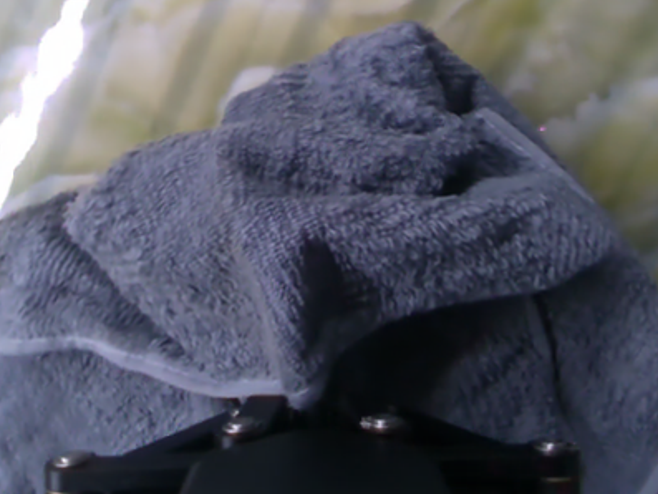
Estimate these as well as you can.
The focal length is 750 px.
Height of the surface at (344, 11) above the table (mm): 0
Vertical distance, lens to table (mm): 301
